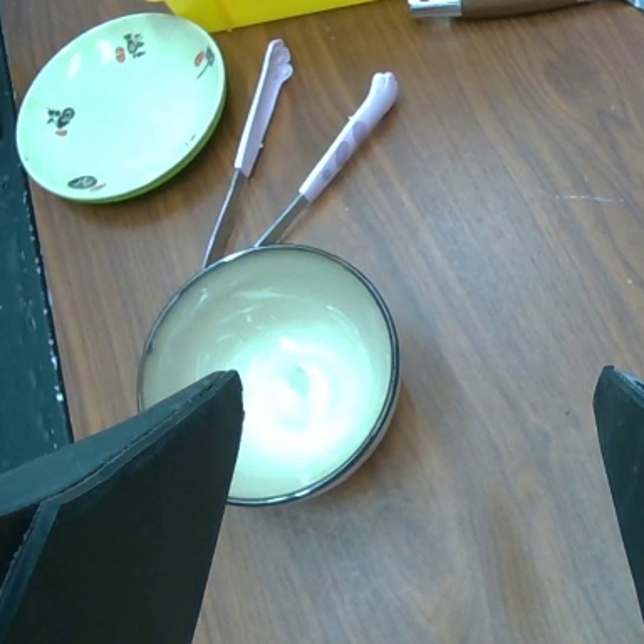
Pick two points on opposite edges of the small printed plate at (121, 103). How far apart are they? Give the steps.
True size ≈ 15.0 cm
Edge pixels: (22, 159), (221, 59)
Size in pixels = √((221 − 22)² + (159 − 59)²) = 223 px
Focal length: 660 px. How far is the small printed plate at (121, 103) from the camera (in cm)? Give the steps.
Depth = focal length × true size ÷ size in pixels = 660 × 15.0 ÷ 223 = 44.4 cm
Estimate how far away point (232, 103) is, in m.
0.458
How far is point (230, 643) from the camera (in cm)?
33.7
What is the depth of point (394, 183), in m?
0.418
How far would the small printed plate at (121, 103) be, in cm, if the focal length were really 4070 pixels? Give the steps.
Depth = focal length × true size ÷ size in pixels = 4070 × 15.0 ÷ 223 = 273.8 cm
